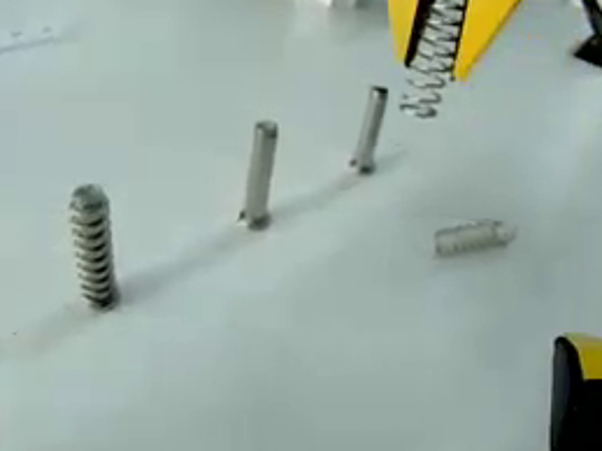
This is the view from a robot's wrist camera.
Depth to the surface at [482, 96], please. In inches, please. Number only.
18.9

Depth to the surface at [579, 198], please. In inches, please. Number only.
13.5

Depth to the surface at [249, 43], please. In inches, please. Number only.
19.6

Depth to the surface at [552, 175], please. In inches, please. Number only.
14.4

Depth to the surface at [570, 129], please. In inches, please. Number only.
18.0

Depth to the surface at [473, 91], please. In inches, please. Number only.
19.3

